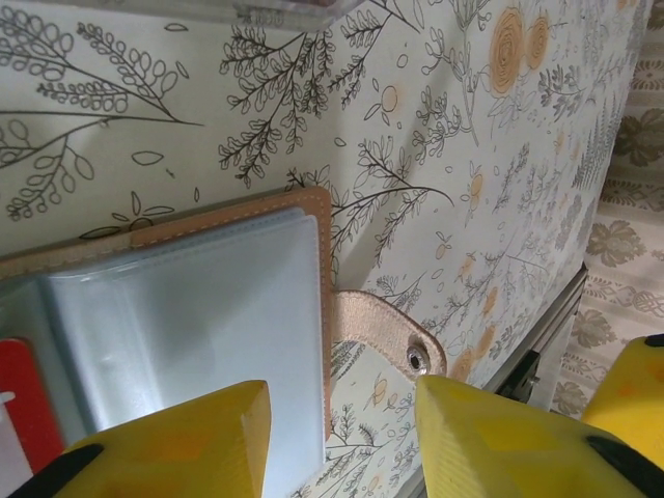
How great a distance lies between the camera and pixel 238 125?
10.0 cm

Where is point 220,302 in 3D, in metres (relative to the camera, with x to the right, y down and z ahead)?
(-0.028, 0.013, 0.099)

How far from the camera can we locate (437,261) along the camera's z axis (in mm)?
206

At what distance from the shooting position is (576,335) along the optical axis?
2.045ft

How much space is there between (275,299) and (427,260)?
106mm

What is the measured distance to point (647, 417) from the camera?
9.9 centimetres

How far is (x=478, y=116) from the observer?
0.194 meters

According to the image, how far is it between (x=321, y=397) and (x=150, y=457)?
0.086 meters

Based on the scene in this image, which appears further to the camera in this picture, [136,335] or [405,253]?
[405,253]

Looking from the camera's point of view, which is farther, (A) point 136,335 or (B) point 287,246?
(B) point 287,246

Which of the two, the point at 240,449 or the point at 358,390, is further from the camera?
the point at 358,390

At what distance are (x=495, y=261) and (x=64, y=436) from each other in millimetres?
253

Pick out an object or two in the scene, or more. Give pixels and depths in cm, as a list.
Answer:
- snap strap [394, 335]: 13.6 cm
- red card [26, 399]: 7.2 cm

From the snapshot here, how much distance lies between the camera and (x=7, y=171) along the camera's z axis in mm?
70

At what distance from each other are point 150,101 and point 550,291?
0.447 meters

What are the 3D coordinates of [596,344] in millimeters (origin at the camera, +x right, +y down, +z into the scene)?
(395, 145, 607)

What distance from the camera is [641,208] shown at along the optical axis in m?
0.511

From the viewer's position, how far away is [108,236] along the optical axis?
85 mm
